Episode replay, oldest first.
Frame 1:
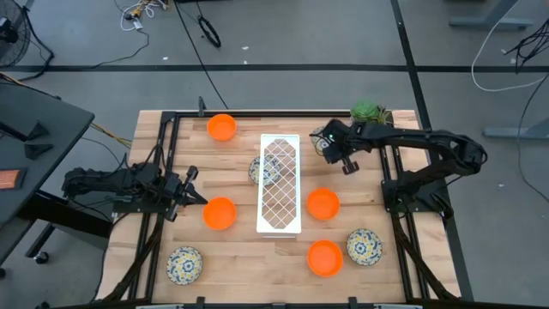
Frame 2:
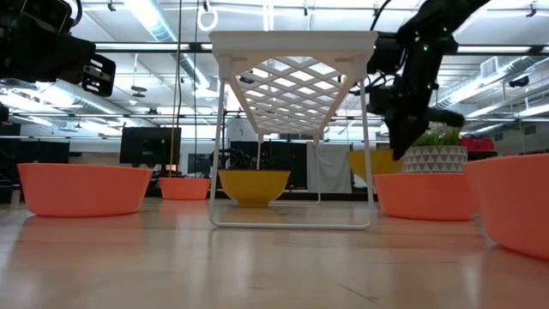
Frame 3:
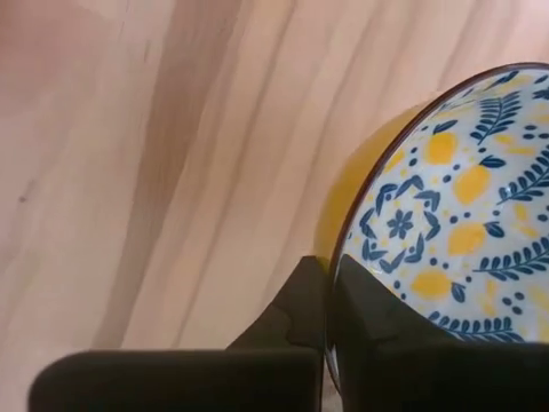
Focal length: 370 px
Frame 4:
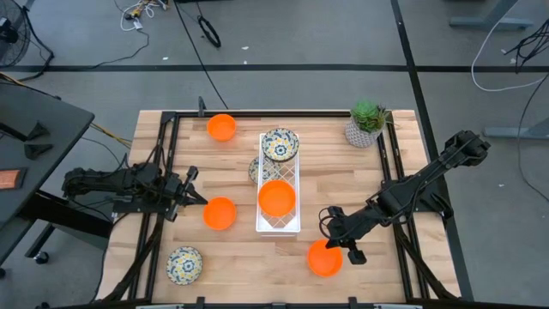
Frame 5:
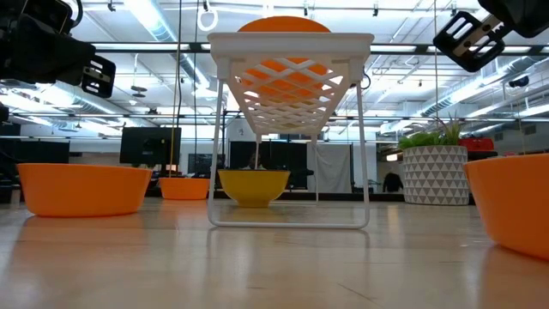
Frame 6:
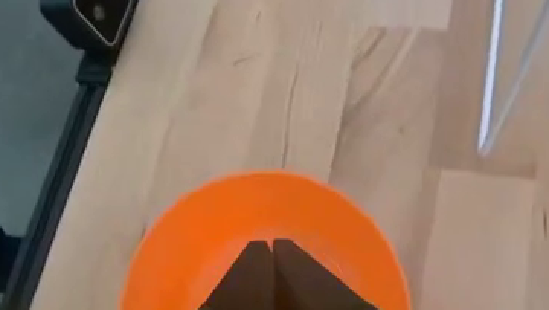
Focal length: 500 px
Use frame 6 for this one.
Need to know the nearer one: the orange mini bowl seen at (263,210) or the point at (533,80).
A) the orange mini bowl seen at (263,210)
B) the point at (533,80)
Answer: A
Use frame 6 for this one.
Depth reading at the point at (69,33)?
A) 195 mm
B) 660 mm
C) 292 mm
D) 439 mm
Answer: C
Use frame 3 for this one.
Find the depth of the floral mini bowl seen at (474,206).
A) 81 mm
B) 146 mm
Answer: B
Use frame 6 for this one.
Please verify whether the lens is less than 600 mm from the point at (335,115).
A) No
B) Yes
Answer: B
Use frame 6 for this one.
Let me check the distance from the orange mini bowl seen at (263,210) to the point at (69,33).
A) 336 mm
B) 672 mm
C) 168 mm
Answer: C
